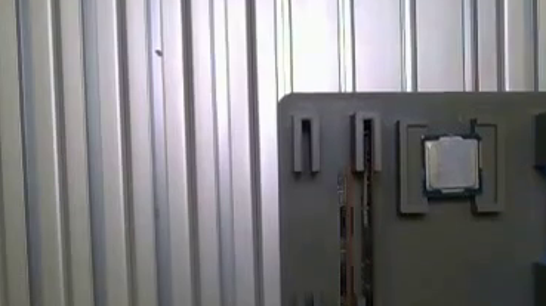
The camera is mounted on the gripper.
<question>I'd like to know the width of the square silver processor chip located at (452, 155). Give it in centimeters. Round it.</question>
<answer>3 centimeters</answer>
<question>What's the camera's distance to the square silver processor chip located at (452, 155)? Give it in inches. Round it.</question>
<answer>14 inches</answer>
